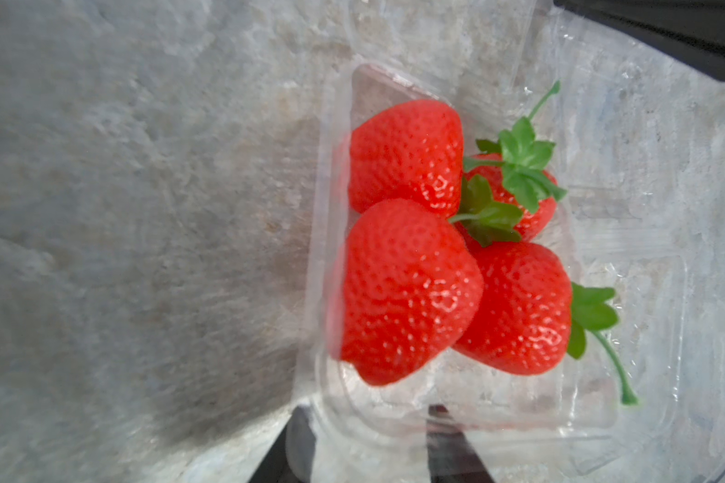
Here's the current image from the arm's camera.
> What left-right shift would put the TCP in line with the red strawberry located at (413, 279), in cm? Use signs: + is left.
-1.1
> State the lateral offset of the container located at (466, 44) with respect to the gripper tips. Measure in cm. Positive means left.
-4.3
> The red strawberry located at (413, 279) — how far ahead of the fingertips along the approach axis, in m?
0.005
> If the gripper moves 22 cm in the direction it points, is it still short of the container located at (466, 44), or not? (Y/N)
N
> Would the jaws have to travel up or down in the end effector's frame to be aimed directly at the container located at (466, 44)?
up
